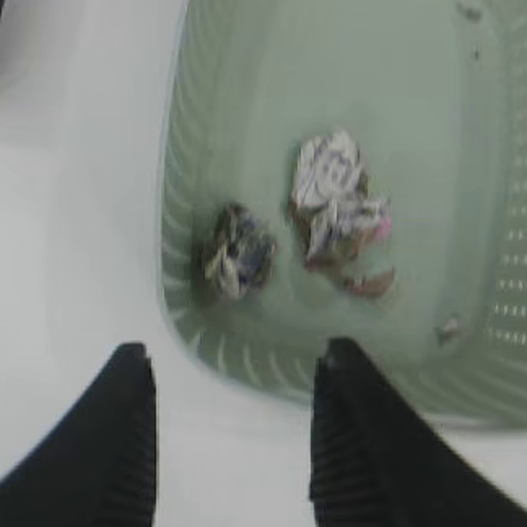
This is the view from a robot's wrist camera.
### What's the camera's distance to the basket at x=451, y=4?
35.7 cm.

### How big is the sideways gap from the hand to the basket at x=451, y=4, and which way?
Right: 10.3 cm.

